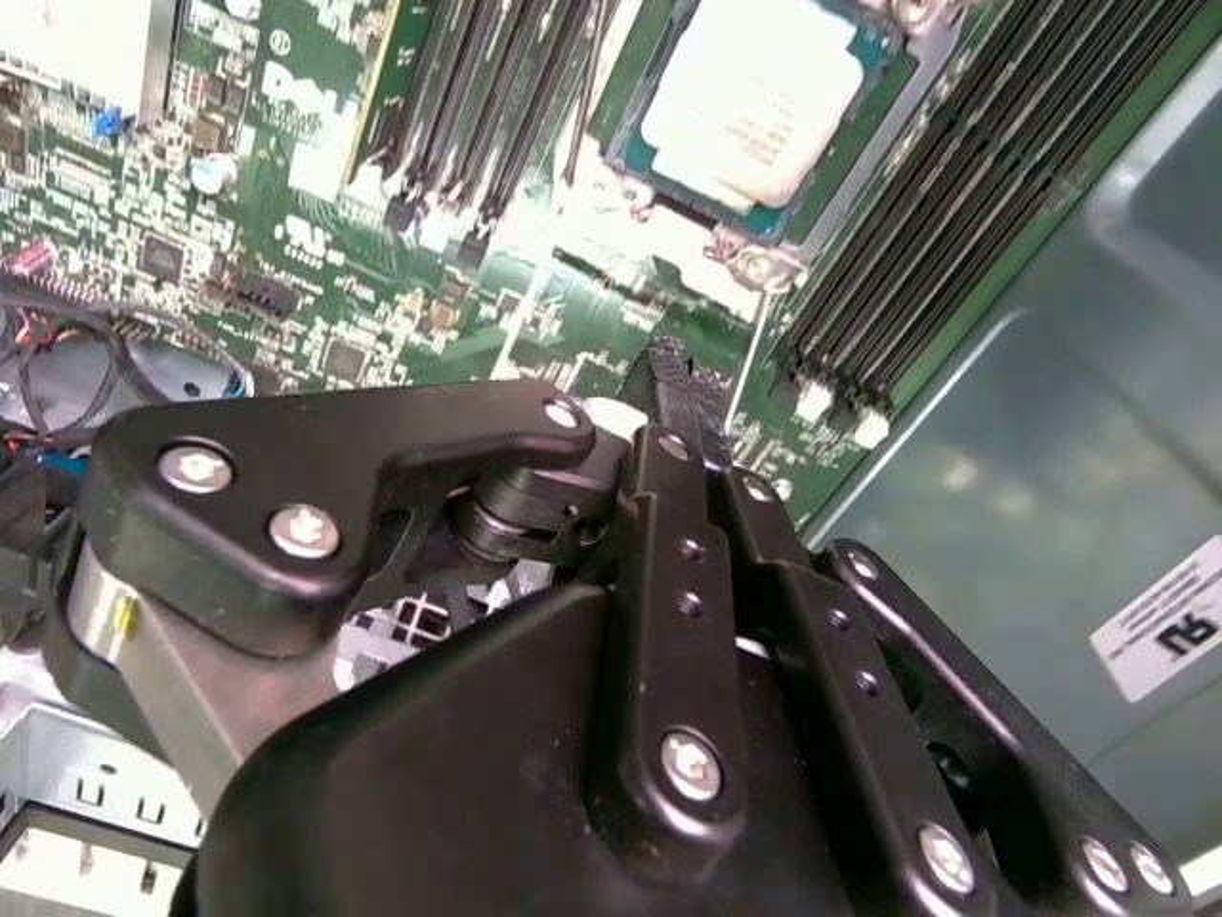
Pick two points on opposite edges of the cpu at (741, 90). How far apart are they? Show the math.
Actual size ≈ 4.3 cm
Edges: (674, 54), (829, 138)
Size in pixels = √((829 − 674)² + (138 − 54)²) = 176 px
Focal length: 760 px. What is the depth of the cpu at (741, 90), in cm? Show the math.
Distance from the camera = focal length × actual size / size in pixels = 760 × 4.3 / 176 = 18.6 cm
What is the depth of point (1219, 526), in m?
0.131
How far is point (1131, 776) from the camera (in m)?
0.128
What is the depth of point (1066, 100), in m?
0.183
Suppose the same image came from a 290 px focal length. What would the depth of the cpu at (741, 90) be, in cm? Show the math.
Distance from the camera = focal length × actual size / size in pixels = 290 × 4.3 / 176 = 7.1 cm
